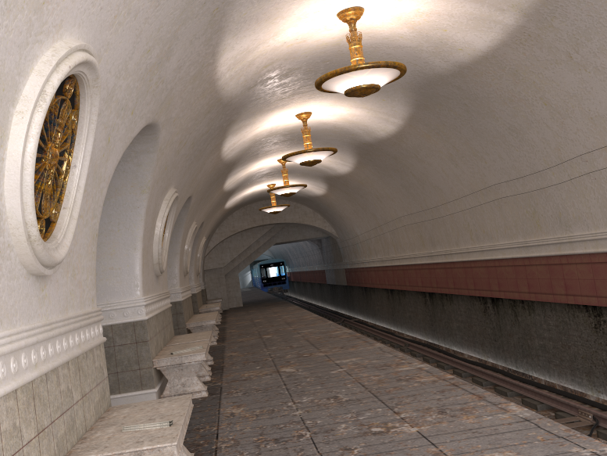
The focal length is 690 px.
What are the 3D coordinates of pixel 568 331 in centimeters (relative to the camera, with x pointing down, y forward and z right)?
(147, 1011, 378)

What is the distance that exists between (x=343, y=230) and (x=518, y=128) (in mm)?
15915

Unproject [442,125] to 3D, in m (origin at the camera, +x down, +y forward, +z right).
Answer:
(-1.65, 11.23, 2.23)

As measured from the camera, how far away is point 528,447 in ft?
14.6

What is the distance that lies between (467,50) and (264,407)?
4854 millimetres

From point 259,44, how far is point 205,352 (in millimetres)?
3607

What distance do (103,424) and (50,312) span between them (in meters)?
1.01

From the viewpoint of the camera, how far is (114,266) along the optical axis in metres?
7.81

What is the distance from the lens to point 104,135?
4782 millimetres

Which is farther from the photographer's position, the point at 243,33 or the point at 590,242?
the point at 590,242

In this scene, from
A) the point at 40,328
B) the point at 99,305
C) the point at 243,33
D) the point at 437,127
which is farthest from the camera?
the point at 437,127

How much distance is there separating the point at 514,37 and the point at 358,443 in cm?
486

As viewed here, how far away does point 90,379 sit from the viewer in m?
4.53

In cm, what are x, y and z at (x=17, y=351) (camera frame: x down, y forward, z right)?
(56, 311, -130)

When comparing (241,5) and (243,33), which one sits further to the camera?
(243,33)

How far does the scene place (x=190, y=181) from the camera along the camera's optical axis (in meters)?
11.1

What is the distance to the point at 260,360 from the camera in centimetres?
1042

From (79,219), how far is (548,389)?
815 centimetres

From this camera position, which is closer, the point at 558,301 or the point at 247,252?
the point at 558,301

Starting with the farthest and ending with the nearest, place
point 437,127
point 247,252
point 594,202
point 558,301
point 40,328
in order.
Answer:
point 247,252
point 437,127
point 558,301
point 594,202
point 40,328

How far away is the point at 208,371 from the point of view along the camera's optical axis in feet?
31.5

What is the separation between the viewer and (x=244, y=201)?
24.6 meters

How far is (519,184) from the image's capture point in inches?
411
